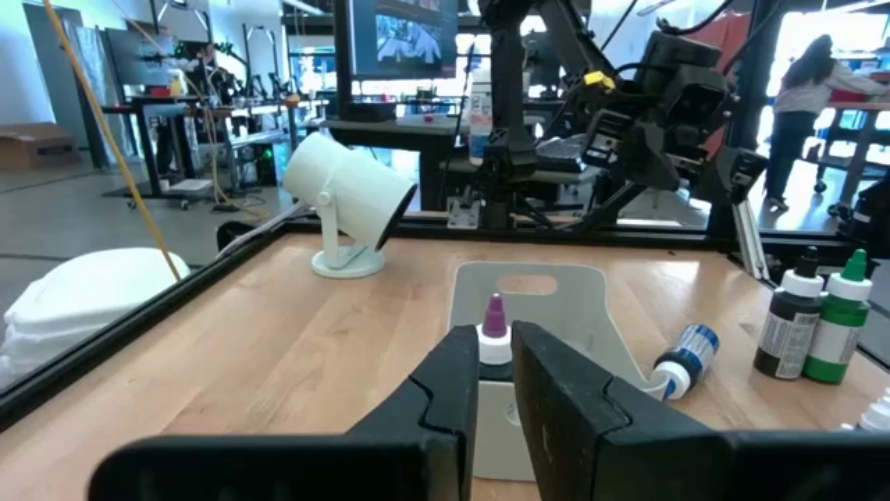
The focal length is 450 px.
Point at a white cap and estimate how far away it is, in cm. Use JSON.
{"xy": [672, 369], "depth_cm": 36.7}
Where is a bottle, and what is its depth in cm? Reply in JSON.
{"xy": [796, 305], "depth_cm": 38.4}
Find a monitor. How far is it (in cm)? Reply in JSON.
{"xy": [403, 29], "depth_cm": 134.9}
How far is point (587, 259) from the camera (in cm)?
69.0
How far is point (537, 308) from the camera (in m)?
0.448
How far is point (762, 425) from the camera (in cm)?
35.0
